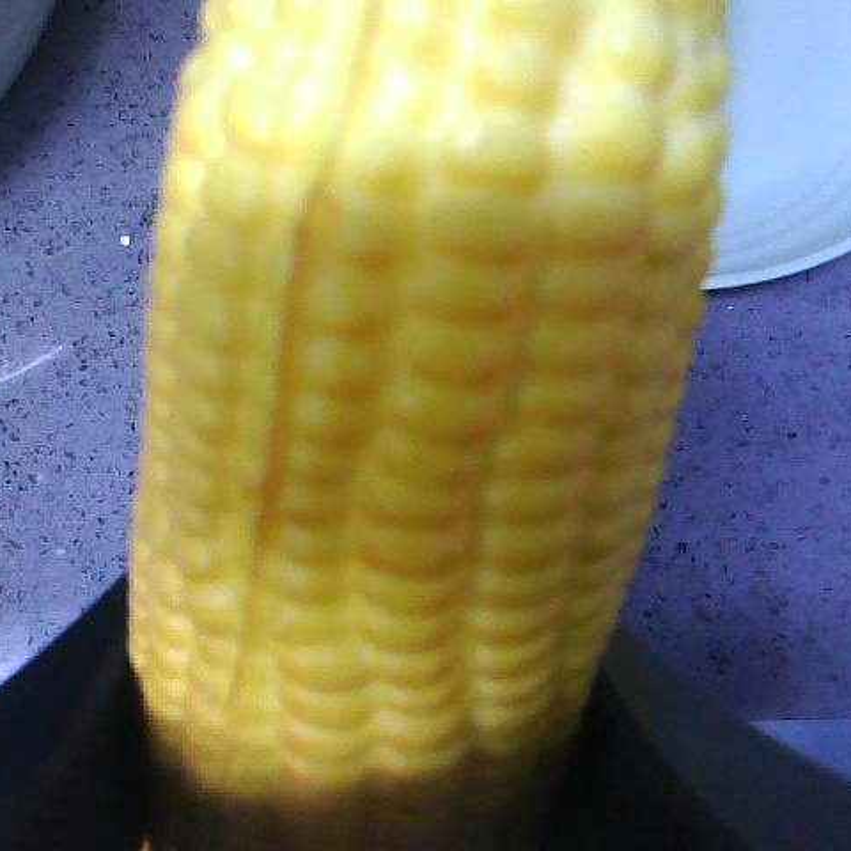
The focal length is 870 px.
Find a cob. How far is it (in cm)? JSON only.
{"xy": [440, 208], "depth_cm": 6.1}
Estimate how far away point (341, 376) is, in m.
0.066
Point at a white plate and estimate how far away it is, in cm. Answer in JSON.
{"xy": [821, 169], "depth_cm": 25.3}
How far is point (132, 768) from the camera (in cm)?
8.7
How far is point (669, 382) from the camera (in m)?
0.072
